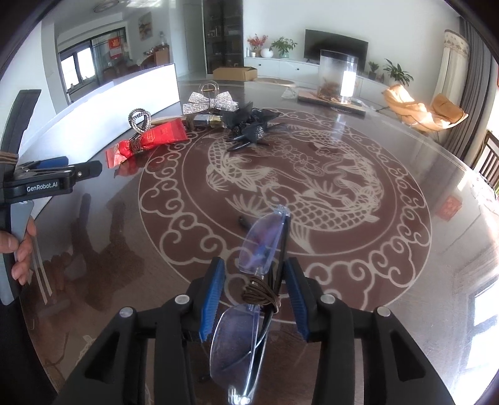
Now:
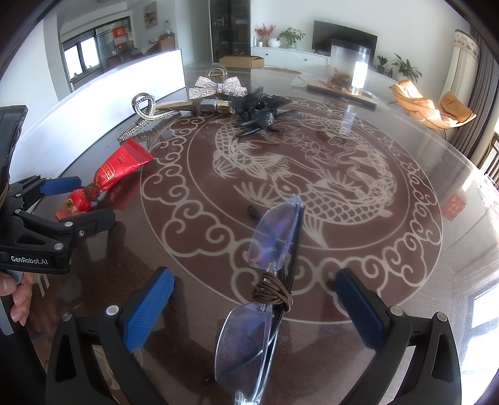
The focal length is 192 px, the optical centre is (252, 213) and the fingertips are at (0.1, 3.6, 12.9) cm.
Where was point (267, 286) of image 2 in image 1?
[254, 288]
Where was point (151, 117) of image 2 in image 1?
[147, 133]
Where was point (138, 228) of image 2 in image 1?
[137, 238]
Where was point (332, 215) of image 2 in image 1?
[319, 223]
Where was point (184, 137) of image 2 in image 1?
[179, 152]
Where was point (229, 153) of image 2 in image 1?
[221, 167]
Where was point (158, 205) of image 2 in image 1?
[155, 217]
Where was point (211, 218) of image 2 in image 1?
[205, 228]
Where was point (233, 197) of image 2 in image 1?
[225, 208]
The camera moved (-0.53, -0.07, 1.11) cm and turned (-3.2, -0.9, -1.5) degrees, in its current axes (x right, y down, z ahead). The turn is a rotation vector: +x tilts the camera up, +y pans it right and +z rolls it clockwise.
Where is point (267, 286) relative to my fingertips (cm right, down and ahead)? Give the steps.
Same point in image 1: (254, 288)
Lens distortion: small
Without the rotation = (254, 288) rotated by (3.2, 0.9, 1.5) degrees = (255, 276)
Shift in x = 255 − 267 = -12 px
Pixels from centre = 255 − 252 = 3 px
Depth = (focal length × move right − pixels from centre × move ahead) ÷ shift = (192 × (-0.53) − 3 × 1.11) ÷ (-12) = (-101.76 − 3.33) ÷ (-12) = -105.09 ÷ (-12) = 8.8 cm
Right of the camera ≈ 0.7 cm
Down from the camera ≈ 3.5 cm
Offset = (right, down, depth) − fingertips = (0.7, 3.5, 8.8) − (0.1, 3.6, 12.9) = (0.6, -0.1, -4.1) cm
Would closing now pinch that exact spot? maybe
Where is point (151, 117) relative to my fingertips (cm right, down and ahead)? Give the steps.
Same point in image 1: (147, 133)
Lens distortion: too large to triangulate
Depth by eye ≈ 22.6 cm
Right of the camera ≈ -14.8 cm
Down from the camera ≈ -14.0 cm
Offset = (right, down, depth) − fingertips = (-14.8, -14.0, 22.6) − (0.1, 3.6, 12.9) = (-14.9, -17.6, 9.7) cm
Would closing now pinch that exact spot? no
